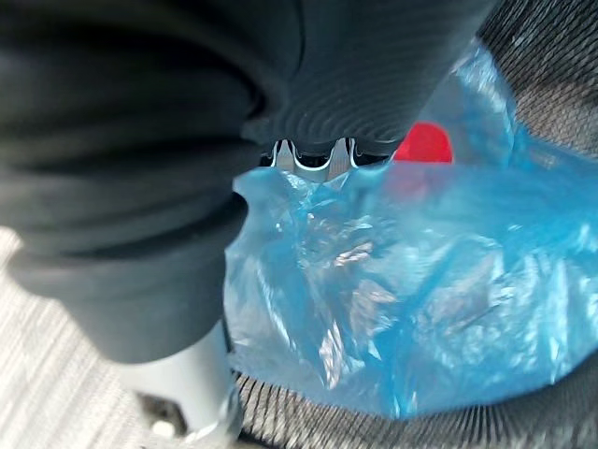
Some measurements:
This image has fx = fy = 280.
depth at the spot at 148,376: 6.8cm
the spot at 258,108 camera distance: 6.2cm
the spot at 166,170 depth from viewpoint: 4.8cm
depth at the spot at 165,19: 3.6cm
depth at the spot at 226,49: 4.2cm
viewer distance to the spot at 367,107: 7.7cm
